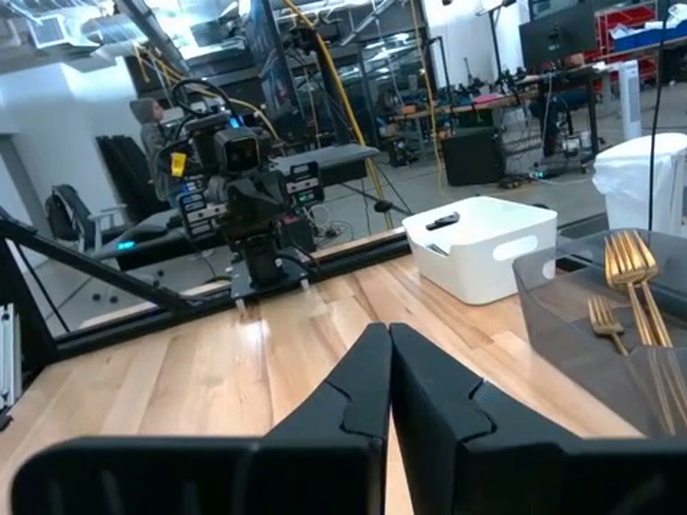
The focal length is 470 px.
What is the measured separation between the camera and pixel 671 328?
1.347 ft

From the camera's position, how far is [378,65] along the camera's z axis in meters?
4.986

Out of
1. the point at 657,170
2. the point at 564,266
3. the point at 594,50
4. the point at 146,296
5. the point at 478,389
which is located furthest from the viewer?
the point at 594,50

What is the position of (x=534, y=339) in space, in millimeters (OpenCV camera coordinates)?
(180, 78, 434)

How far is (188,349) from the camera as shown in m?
0.635

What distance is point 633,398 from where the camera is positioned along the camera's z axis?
0.313m

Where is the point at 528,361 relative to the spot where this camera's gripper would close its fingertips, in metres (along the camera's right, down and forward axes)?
(0.157, 0.076, 0.313)

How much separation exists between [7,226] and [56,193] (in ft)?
12.046

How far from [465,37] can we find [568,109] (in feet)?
4.678

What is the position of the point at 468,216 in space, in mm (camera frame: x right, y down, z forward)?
(191, -62, 706)

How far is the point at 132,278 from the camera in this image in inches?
28.45

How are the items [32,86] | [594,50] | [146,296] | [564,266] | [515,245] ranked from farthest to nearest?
[32,86]
[594,50]
[146,296]
[515,245]
[564,266]

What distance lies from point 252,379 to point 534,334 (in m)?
0.297

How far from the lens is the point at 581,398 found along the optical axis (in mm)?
358

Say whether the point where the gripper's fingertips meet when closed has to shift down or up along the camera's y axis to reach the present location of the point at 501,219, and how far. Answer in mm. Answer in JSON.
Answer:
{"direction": "up", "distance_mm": 74}

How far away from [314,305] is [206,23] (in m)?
4.479

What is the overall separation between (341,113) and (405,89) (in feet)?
13.213

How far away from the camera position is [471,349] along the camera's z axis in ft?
1.519

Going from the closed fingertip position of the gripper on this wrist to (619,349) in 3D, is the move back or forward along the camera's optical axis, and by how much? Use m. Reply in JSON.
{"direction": "forward", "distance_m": 0.289}

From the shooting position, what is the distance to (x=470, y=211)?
2.311 feet

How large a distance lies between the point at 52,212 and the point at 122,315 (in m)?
3.709

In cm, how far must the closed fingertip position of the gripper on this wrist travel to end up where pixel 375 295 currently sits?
55.0

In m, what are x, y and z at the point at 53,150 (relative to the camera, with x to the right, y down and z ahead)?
(-2.796, -1.029, 4.515)

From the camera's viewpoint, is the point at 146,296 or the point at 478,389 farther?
the point at 146,296

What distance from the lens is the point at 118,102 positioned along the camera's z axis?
4.638 metres

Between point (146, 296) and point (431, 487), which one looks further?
point (146, 296)

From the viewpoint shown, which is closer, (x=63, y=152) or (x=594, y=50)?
(x=594, y=50)
